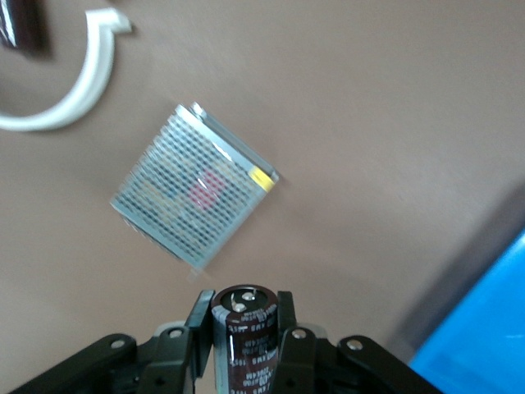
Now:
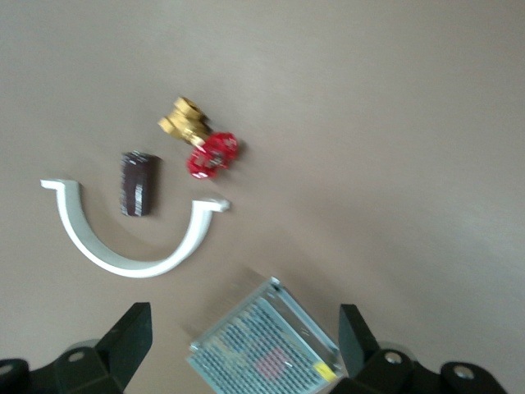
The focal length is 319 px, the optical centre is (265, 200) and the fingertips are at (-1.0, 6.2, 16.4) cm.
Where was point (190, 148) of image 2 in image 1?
out of view
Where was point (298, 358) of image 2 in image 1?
[232, 171]
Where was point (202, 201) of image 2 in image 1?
[96, 12]
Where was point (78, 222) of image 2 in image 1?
out of view
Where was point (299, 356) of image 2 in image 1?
[234, 168]
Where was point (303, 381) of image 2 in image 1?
[242, 195]
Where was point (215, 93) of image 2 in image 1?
out of view
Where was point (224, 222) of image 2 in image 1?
[130, 51]
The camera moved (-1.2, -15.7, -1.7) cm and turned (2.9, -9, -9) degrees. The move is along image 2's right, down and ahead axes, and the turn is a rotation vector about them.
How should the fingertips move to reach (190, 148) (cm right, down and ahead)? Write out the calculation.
Same point in image 1: out of view, so can't triangulate
Depth by eye ≈ 32.0 cm
Right of the camera = (x - centre x) * depth / focal length = (190 - 265) * 32.0 / 319 = -7.5 cm
Down from the camera = (y - centre y) * depth / focal length = (148 - 200) * 32.0 / 319 = -5.2 cm
Offset = (right, down, depth) - fingertips = (-7.5, -5.2, 32.0) - (-1.0, 6.2, 16.4) = (-6.5, -11.4, 15.6) cm
Would the fingertips close on that exact spot? no
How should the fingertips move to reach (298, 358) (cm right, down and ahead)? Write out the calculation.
Same point in image 1: (232, 171)
Lens distortion: small
Without the rotation = (232, 171) rotated by (-2.9, 9, 9) degrees = (286, 186)
Disparity in y = 186 - 358 = -172 px
Pixels from centre = 186 - 200 = -14 px
Depth = (focal length * move down - pixels from centre * move ahead) / disparity = (319 * (-15.7) - (-14) * (-1.7)) / (-172) = (-5008.3 - 23.8) / (-172) = -5032.1 / (-172) = 29.3 cm
Right of the camera = (x - centre x) * depth / focal length = (298 - 265) * 29.3 / 319 = 3.0 cm
Down from the camera = (y - centre y) * depth / focal length = (358 - 200) * 29.3 / 319 = 14.5 cm
Offset = (right, down, depth) - fingertips = (3.0, 14.5, 29.3) - (-1.0, 6.2, 16.4) = (4.0, 8.3, 12.9) cm
Would the fingertips close on that exact spot? no
